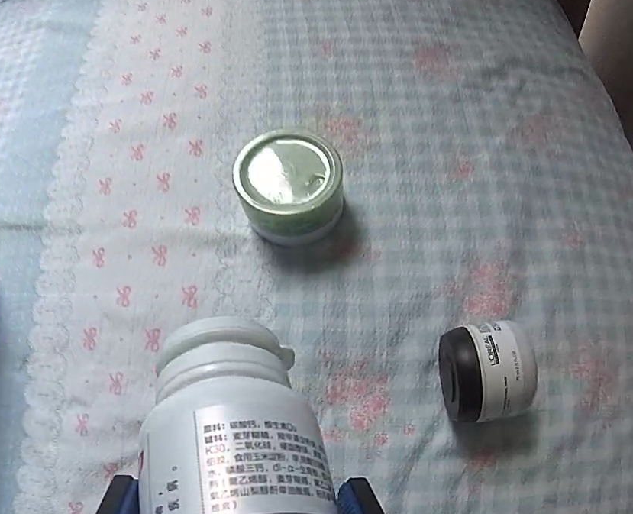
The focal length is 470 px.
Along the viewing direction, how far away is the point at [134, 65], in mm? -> It's 387 mm away.
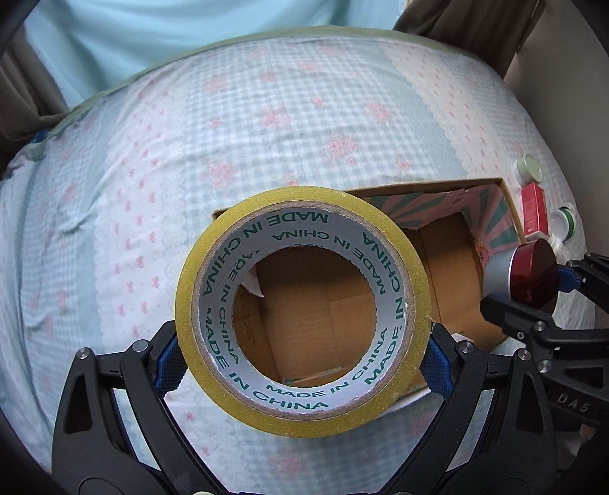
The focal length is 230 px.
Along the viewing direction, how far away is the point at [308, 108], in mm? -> It's 320 mm away.
